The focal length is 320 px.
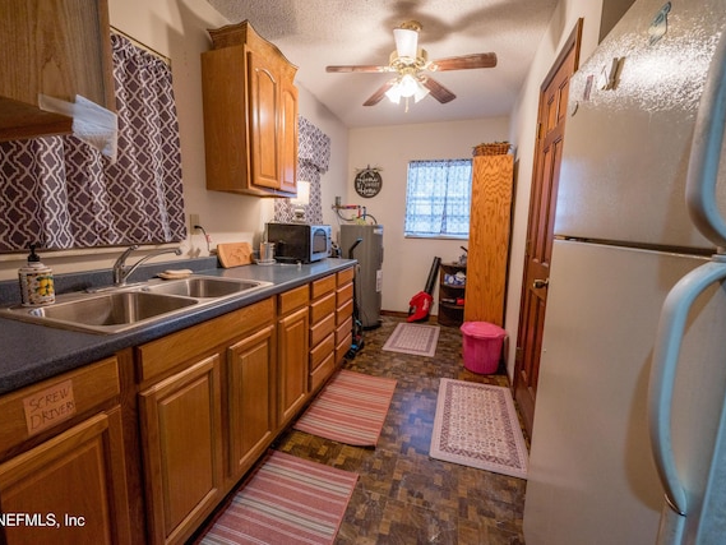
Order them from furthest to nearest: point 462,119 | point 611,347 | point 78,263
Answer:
point 462,119
point 78,263
point 611,347

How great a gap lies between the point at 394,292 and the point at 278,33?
3.07m

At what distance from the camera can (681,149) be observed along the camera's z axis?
474 mm

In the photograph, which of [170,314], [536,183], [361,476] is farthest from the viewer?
[536,183]

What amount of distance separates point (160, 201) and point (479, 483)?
82.3 inches

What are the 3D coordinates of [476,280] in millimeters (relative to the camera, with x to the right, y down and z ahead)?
(1095, 76, 3145)

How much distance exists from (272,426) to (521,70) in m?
3.11

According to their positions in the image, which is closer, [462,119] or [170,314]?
[170,314]

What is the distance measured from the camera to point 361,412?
81.4 inches

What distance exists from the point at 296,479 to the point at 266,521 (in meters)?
0.23

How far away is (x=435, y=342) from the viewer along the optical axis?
339 centimetres

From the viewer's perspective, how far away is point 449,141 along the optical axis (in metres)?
3.92

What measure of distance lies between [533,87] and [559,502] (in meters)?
2.57

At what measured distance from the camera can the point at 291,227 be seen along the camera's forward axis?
2.40 meters

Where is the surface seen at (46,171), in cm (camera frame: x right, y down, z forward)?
(-116, -37, 113)

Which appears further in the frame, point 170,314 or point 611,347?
point 170,314

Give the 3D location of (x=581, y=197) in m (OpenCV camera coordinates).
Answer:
(0.57, -0.20, 0.86)

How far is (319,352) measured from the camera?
2133mm

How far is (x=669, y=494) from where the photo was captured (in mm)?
429

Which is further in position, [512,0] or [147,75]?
[512,0]

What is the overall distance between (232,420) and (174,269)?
897mm

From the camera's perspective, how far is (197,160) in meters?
1.85

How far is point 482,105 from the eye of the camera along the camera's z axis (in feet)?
11.0
